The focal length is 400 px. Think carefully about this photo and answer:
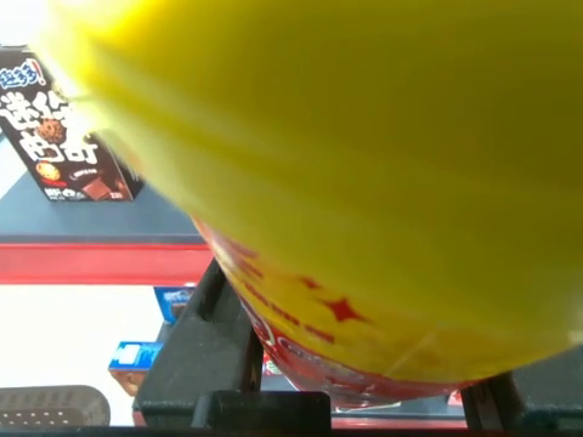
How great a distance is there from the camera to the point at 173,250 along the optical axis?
363 millimetres

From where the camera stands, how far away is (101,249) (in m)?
0.370

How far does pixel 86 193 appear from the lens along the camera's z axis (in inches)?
15.83

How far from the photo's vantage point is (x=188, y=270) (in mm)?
369

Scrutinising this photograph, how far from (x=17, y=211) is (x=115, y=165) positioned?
0.362 ft

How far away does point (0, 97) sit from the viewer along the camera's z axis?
325 millimetres

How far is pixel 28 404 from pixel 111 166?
0.202 meters

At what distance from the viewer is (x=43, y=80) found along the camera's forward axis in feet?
1.031

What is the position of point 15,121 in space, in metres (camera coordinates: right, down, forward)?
(-0.222, -0.078, 0.340)

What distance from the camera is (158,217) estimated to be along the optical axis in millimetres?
385

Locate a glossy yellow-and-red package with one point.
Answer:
(391, 158)

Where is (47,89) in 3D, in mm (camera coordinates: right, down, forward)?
(-184, -99, 319)

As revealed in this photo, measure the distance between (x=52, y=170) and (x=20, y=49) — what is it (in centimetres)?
11.4

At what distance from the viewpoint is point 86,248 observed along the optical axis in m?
0.371

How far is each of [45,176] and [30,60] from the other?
11.7 centimetres
